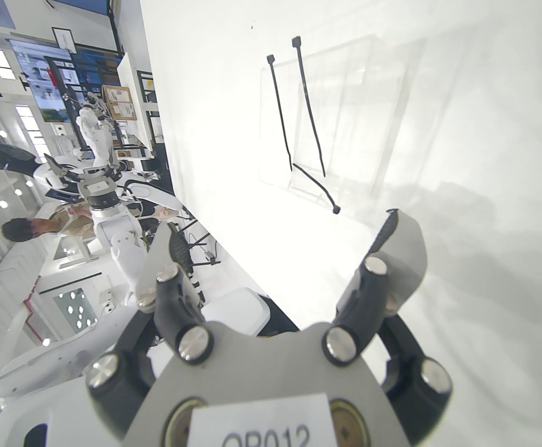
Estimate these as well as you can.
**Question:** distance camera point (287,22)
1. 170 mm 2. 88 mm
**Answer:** 1

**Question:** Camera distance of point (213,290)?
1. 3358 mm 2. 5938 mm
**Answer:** 1

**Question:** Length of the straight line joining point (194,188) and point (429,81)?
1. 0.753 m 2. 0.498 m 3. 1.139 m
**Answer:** 2

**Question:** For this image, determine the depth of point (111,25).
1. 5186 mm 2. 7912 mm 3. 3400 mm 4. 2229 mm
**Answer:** 3

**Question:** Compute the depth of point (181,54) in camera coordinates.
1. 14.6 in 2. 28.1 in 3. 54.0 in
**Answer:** 1

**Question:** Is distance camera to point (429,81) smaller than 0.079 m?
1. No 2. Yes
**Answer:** 1

